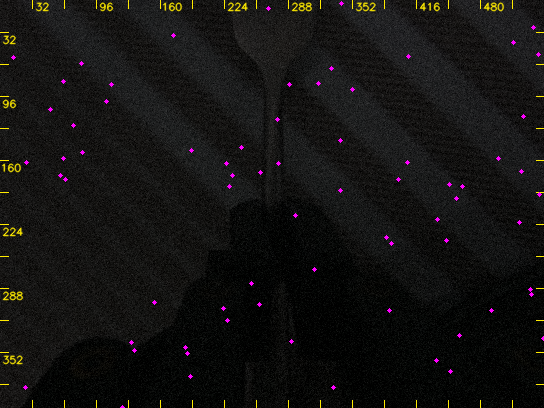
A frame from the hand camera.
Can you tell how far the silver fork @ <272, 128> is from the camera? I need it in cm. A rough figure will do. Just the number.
10
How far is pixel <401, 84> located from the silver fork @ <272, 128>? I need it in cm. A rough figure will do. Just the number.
5
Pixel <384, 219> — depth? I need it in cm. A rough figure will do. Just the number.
12
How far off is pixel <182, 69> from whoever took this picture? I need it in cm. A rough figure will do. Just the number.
12
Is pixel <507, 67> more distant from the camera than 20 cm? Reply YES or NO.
NO
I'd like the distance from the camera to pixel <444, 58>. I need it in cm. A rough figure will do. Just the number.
12
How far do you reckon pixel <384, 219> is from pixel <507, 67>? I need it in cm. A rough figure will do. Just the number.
6
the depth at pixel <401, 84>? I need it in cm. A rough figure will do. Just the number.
12
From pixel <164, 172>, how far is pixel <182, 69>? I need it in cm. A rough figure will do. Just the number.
4
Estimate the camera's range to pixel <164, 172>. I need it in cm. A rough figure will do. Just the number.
12
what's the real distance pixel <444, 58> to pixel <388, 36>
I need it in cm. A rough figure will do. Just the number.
2
